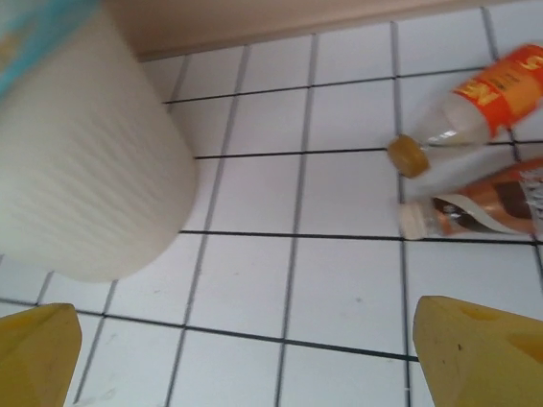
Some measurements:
Compute the distance between the fingertips and the orange bottle at (490, 99). No need to be exact. Use a full sentence.
The distance from the fingertips to the orange bottle at (490, 99) is 0.33 m.

